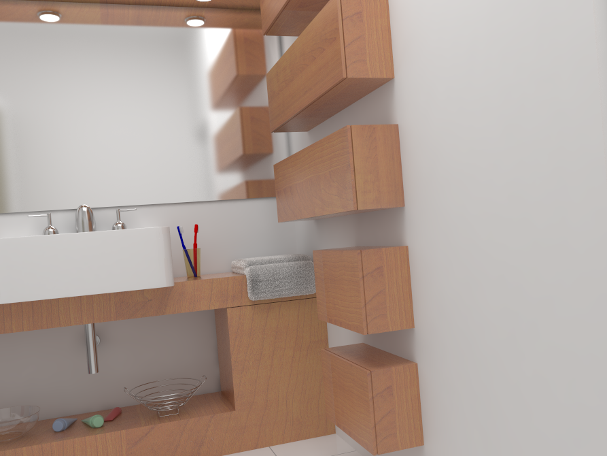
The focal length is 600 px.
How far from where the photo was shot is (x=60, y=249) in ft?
6.82

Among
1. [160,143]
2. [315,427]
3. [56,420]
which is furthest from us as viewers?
[160,143]

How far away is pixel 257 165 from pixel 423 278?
134 cm

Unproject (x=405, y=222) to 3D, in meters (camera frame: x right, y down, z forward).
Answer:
(0.30, -0.02, 1.79)

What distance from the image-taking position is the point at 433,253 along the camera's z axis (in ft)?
5.38

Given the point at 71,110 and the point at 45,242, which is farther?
the point at 71,110

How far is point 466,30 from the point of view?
1414 millimetres

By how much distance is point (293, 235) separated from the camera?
289 centimetres

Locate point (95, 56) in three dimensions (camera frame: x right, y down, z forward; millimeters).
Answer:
(-901, -741, 2650)

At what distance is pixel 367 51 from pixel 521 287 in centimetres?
85

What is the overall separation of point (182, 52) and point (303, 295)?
4.04 feet

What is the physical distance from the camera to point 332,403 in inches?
80.8

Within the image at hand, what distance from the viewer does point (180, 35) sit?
2.76 m

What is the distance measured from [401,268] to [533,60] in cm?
75

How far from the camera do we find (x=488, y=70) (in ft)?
4.41

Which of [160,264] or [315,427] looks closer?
[160,264]

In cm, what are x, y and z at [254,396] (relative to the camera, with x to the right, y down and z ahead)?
(-20, 69, 245)

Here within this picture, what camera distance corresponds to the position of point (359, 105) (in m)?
2.05

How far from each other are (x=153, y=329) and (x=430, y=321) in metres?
1.45

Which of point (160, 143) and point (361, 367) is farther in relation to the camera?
point (160, 143)

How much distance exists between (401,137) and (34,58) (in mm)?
1692

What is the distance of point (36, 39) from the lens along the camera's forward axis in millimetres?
2583

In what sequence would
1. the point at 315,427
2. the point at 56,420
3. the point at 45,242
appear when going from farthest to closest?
the point at 315,427, the point at 56,420, the point at 45,242
